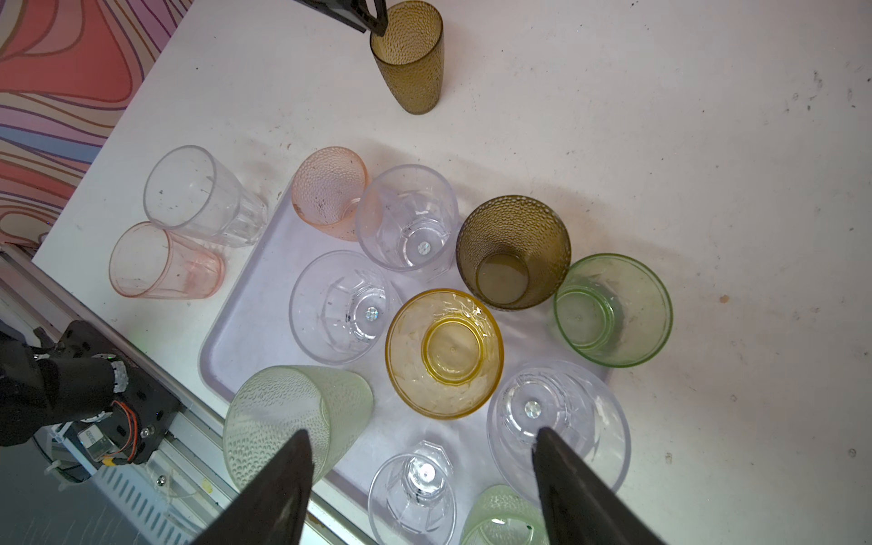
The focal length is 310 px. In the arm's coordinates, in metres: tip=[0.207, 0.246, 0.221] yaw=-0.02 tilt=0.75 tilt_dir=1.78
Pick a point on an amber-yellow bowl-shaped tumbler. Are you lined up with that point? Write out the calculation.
Amber-yellow bowl-shaped tumbler: pixel (443, 353)
Going straight down, the gripper lands at: (458, 387)
Gap right in the picture: about -0.014 m
Gap up in the picture: about 0.029 m
Picture right, in the arm's axes = (cos(yaw), sin(yaw)) = (cos(-0.02), sin(-0.02)) = (1.000, -0.020)
Picture up, in the arm's axes = (-sin(yaw), cos(yaw)) = (0.020, 1.000)
Move = gap right * picture right + gap up * picture up = -0.014 * (1.000, -0.020) + 0.029 * (0.020, 1.000) = (-0.013, 0.029) m
Goal = tip + move = (0.207, 0.246) + (-0.013, 0.029) = (0.194, 0.275) m
Length of the move = sqrt((-0.013)^2 + 0.029^2) = 0.032 m
Lined up (within 0.02 m)? 0.032 >= 0.02, so no
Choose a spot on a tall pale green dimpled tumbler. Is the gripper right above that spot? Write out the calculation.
Tall pale green dimpled tumbler: pixel (283, 401)
Going straight down, the gripper lands at: (458, 387)
Gap right in the picture: about -0.107 m
Gap up in the picture: about -0.001 m
Picture right, in the arm's axes = (cos(yaw), sin(yaw)) = (cos(-0.02), sin(-0.02)) = (1.000, -0.020)
Picture up, in the arm's axes = (-sin(yaw), cos(yaw)) = (0.020, 1.000)
Move = gap right * picture right + gap up * picture up = -0.107 * (1.000, -0.020) + (-0.001) * (0.020, 1.000) = (-0.107, 0.001) m
Goal = tip + move = (0.207, 0.246) + (-0.107, 0.001) = (0.100, 0.247) m
Length of the move = sqrt((-0.107)^2 + 0.001^2) = 0.107 m
Lined up (within 0.02 m)? 0.107 >= 0.02, so no
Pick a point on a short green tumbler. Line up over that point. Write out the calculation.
Short green tumbler: pixel (613, 309)
Going straight down, the gripper lands at: (458, 387)
Gap right in the picture: about 0.139 m
Gap up in the picture: about 0.062 m
Picture right, in the arm's axes = (cos(yaw), sin(yaw)) = (cos(-0.02), sin(-0.02)) = (1.000, -0.020)
Picture up, in the arm's axes = (-sin(yaw), cos(yaw)) = (0.020, 1.000)
Move = gap right * picture right + gap up * picture up = 0.139 * (1.000, -0.020) + 0.062 * (0.020, 1.000) = (0.140, 0.059) m
Goal = tip + move = (0.207, 0.246) + (0.140, 0.059) = (0.347, 0.305) m
Length of the move = sqrt(0.140^2 + 0.059^2) = 0.152 m
Already lined up (within 0.02 m)? 0.152 >= 0.02, so no
